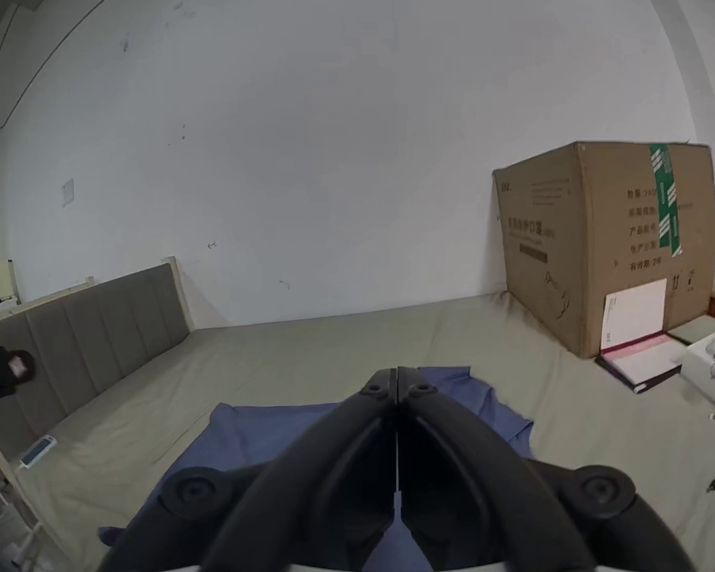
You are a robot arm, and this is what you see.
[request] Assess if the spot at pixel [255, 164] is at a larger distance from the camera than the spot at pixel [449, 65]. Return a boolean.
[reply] true
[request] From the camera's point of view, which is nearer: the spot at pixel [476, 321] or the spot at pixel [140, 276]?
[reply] spot at pixel [476, 321]
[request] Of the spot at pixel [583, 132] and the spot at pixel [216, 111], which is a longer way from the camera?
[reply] spot at pixel [216, 111]
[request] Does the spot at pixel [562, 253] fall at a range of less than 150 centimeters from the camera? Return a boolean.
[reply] true
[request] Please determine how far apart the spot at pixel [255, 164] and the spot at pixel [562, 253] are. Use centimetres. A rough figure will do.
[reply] 118
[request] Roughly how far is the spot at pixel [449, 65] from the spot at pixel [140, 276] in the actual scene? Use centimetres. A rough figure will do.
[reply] 158
